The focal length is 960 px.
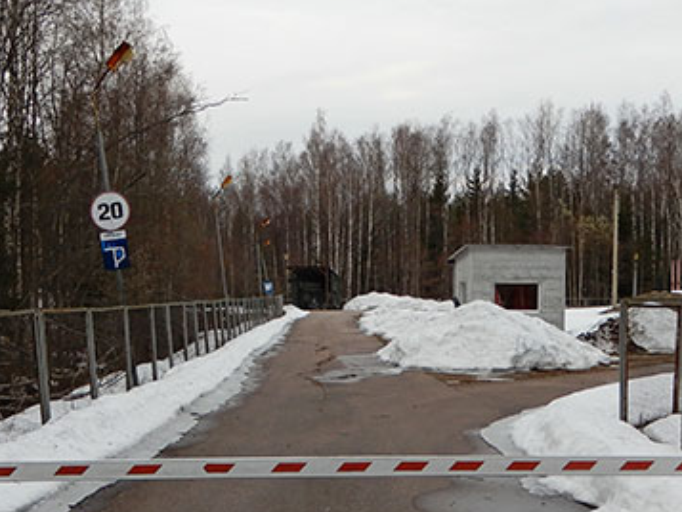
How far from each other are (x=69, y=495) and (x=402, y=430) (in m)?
4.81

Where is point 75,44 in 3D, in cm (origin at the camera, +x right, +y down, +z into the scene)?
(-747, -589, 2721)

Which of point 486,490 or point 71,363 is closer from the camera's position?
point 486,490

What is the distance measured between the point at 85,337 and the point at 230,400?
290 cm

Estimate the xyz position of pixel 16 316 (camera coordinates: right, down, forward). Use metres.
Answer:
(-3.75, 0.70, 10.98)

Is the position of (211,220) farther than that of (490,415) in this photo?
Yes

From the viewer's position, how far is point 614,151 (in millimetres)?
78965

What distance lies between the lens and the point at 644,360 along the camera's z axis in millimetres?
17119

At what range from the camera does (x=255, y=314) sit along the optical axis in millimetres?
47404

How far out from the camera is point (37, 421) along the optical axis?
11.7 m

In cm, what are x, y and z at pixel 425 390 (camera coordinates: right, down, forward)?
(140, 227, 1609)

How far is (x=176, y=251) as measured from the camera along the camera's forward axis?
38632 mm

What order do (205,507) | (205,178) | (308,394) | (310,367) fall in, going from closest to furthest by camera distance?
1. (205,507)
2. (308,394)
3. (310,367)
4. (205,178)

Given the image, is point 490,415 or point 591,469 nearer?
point 591,469

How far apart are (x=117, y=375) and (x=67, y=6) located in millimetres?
11202

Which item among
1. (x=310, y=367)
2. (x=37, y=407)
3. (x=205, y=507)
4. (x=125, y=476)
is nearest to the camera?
(x=125, y=476)

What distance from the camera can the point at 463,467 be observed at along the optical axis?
4.66 metres

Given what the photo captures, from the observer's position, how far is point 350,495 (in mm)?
7417

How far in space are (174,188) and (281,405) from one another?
27.4 metres

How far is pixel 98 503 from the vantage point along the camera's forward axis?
7.33 metres

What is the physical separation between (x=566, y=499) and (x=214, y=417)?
6.79 m

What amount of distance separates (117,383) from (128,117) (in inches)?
571

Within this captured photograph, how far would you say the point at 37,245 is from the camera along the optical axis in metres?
21.6
